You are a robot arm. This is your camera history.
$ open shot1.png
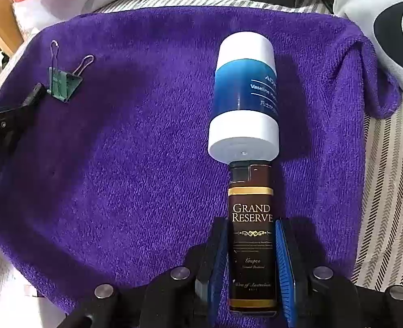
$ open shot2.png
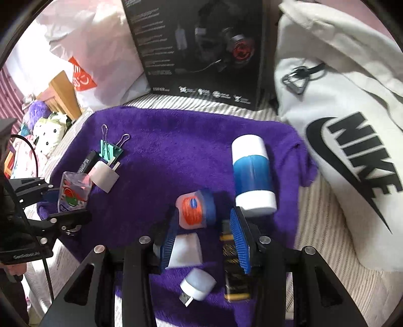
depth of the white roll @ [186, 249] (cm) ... 10.8
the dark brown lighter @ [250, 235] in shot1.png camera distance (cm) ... 11.4
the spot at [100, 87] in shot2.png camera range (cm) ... 21.0
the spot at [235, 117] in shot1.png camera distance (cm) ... 11.3
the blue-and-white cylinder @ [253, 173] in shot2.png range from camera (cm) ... 12.6
